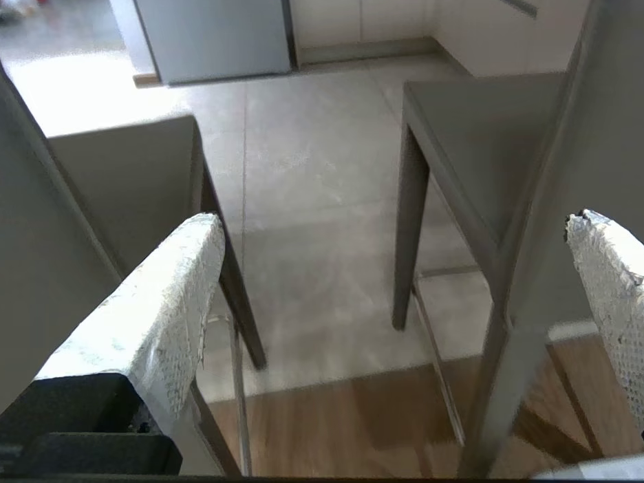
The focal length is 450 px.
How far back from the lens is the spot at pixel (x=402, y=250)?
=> 78.5 centimetres
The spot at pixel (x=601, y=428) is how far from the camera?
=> 75.7 centimetres
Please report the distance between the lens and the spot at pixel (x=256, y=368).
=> 91.5 centimetres
